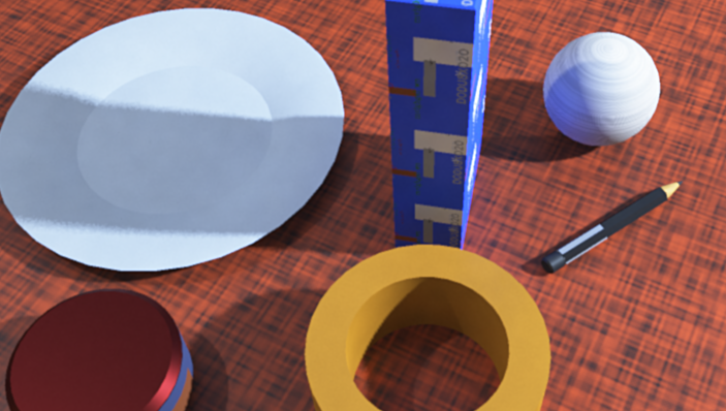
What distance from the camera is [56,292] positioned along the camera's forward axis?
19.59 inches

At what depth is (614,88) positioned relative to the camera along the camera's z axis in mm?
488

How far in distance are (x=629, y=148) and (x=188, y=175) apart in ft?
0.88

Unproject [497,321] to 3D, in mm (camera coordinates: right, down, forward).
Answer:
(65, 56, 426)

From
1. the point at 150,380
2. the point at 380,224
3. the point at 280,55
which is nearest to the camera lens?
the point at 150,380

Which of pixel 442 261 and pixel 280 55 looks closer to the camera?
pixel 442 261

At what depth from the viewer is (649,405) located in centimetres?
43.9

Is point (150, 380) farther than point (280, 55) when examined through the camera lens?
No

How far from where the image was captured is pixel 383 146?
0.55m

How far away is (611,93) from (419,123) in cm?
13.9

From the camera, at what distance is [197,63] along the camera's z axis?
1.945 feet

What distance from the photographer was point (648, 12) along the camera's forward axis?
1.992 feet

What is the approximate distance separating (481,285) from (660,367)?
0.11 meters

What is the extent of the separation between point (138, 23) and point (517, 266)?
0.31 m

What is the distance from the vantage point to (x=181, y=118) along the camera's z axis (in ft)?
1.85

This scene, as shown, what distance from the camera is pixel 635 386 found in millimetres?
446

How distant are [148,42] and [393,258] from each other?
26.1 centimetres

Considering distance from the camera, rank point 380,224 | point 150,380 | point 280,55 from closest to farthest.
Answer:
point 150,380 → point 380,224 → point 280,55

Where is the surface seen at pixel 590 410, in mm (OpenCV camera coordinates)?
(113, 102, 440)

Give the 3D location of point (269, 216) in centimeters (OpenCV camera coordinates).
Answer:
(-5.3, 0.6, 50.5)

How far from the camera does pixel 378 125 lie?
55.9 cm

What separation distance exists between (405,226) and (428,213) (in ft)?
0.07
